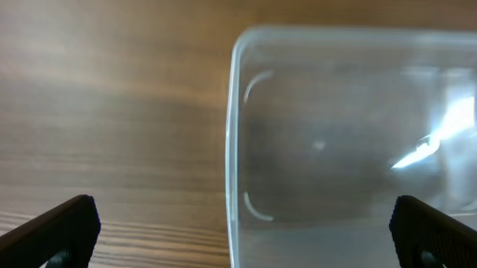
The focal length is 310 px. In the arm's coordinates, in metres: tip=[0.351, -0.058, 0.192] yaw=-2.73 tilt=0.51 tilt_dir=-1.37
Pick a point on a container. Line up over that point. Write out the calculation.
Container: pixel (379, 114)
Going straight down, the gripper lands at: (220, 143)
Error right in the picture ≈ 0.164 m
Error up in the picture ≈ 0.031 m
Picture right, in the arm's axes = (cos(yaw), sin(yaw)) = (cos(-2.73), sin(-2.73)) = (-0.916, -0.400)
Picture up, in the arm's axes = (-sin(yaw), cos(yaw)) = (0.400, -0.916)
Move = error right * picture right + error up * picture up = 0.164 * (-0.916, -0.400) + 0.031 * (0.400, -0.916) = (-0.138, -0.094) m
Goal = tip + move = (0.351, -0.058) + (-0.138, -0.094) = (0.213, -0.152) m
Length of the move = sqrt((-0.138)^2 + (-0.094)^2) = 0.167 m
Already lined up (within 0.02 m)? 0.167 >= 0.02, so no
